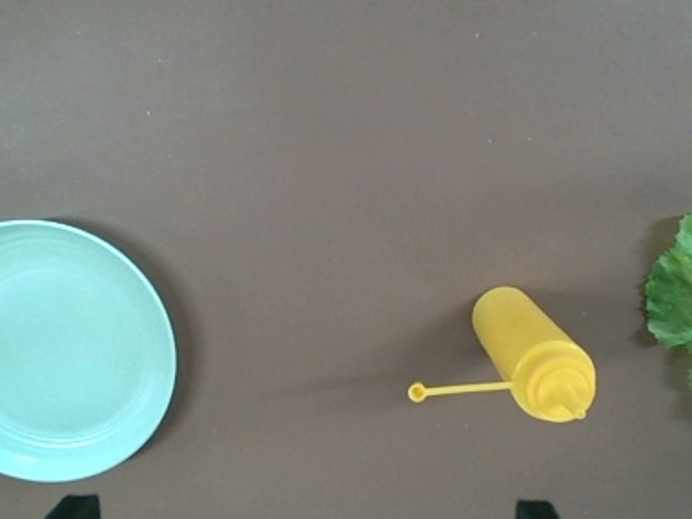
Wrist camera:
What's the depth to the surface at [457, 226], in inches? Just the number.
20.3
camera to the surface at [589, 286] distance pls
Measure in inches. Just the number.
20.7
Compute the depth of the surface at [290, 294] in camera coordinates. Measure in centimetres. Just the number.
52.8
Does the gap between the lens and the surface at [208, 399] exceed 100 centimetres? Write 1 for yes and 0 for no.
0
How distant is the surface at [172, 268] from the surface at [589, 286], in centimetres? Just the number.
31.1
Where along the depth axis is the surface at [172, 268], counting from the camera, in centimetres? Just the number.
52.5
